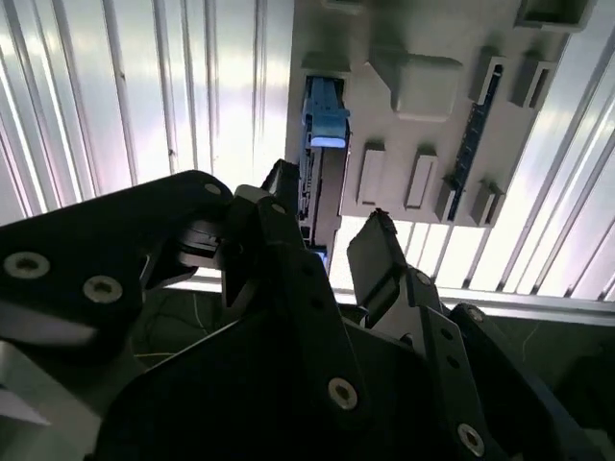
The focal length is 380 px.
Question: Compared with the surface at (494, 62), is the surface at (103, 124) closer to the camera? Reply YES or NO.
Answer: NO

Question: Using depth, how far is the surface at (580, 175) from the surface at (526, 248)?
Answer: ~8.9 centimetres

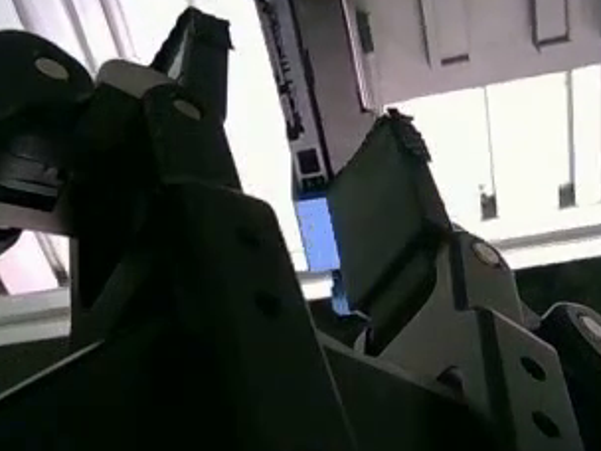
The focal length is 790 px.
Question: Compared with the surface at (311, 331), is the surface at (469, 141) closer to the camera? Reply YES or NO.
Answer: NO

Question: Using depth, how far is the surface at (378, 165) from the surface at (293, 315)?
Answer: ~6.8 centimetres

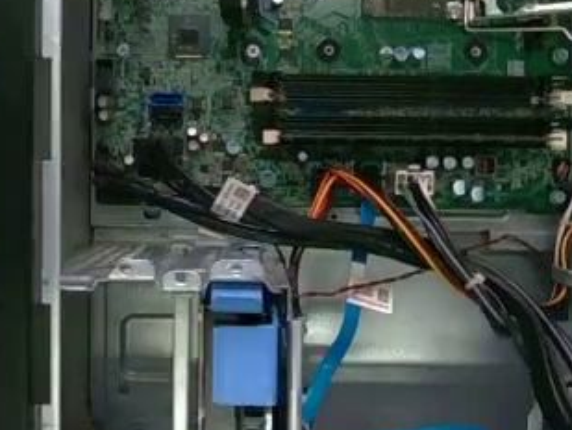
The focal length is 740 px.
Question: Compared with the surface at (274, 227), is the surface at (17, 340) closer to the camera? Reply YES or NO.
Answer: YES

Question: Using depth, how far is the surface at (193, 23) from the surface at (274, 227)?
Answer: ~12.5 centimetres

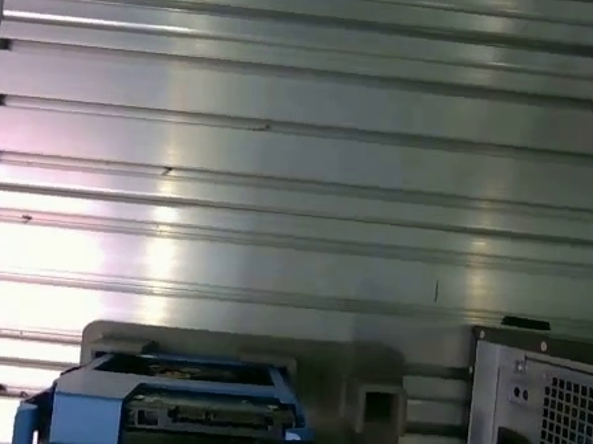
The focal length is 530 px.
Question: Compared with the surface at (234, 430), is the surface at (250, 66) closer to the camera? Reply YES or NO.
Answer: NO

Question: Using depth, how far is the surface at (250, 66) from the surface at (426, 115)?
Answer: ~13.0 centimetres

